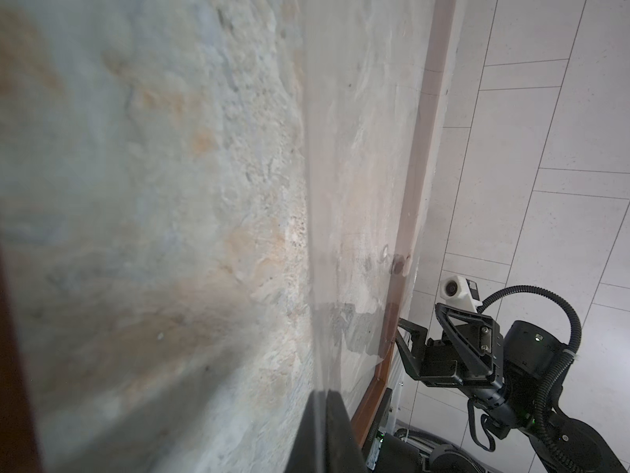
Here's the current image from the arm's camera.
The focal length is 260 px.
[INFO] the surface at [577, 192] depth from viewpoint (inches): 18.1
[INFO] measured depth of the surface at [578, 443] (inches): 10.8
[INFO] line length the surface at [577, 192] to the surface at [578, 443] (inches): 15.0
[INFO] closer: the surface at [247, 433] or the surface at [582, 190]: surface at [247, 433]
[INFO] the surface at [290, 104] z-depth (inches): 3.7
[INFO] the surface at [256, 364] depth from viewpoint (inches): 4.1
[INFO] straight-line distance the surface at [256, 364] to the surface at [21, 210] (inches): 3.3
